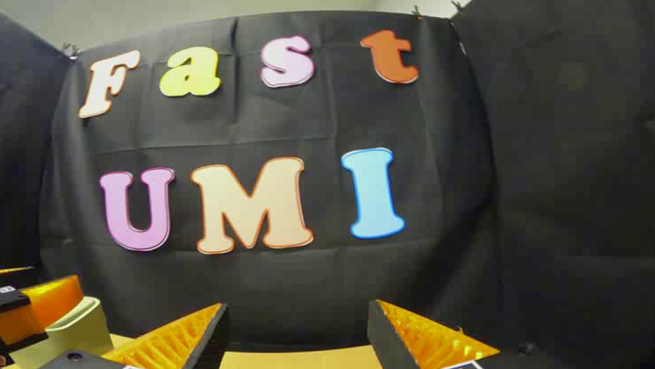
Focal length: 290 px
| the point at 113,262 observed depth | 70 centimetres |
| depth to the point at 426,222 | 80 centimetres |
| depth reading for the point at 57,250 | 67 centimetres |
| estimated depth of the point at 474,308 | 78 centimetres |
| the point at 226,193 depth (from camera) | 78 centimetres |
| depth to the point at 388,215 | 80 centimetres |
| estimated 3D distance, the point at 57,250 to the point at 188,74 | 85 centimetres |
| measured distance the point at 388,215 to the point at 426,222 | 12 centimetres |
